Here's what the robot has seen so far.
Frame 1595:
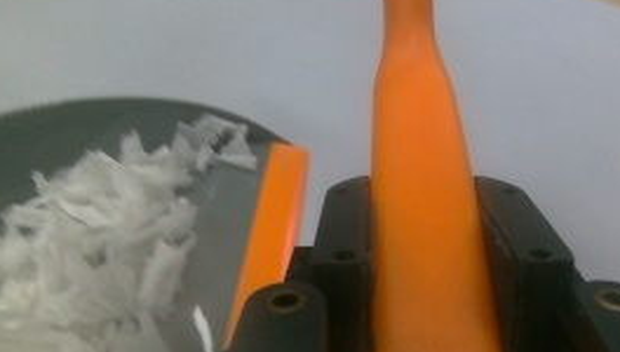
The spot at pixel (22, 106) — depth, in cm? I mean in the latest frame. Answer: The z-distance from the camera to the spot at pixel (22, 106) is 28.5 centimeters.
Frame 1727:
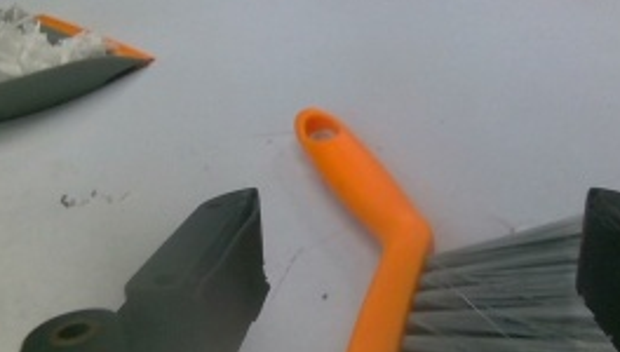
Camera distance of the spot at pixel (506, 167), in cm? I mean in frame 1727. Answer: The z-distance from the camera to the spot at pixel (506, 167) is 21.8 centimeters.
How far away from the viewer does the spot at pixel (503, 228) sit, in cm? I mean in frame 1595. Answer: The spot at pixel (503, 228) has a depth from the camera of 8.3 centimeters.
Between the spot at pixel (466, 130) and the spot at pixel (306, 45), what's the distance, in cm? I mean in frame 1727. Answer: Going straight from the spot at pixel (466, 130) to the spot at pixel (306, 45) covers 14.3 centimeters.
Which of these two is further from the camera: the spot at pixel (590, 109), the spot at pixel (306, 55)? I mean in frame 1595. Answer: Of the spot at pixel (590, 109) and the spot at pixel (306, 55), the more remote from the camera is the spot at pixel (306, 55).
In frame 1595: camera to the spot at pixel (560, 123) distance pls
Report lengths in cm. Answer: Looking through the camera, the spot at pixel (560, 123) is about 22.8 centimeters away.
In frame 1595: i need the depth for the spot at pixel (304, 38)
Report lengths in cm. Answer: Along the camera's viewing axis, the spot at pixel (304, 38) is 31.0 centimeters out.
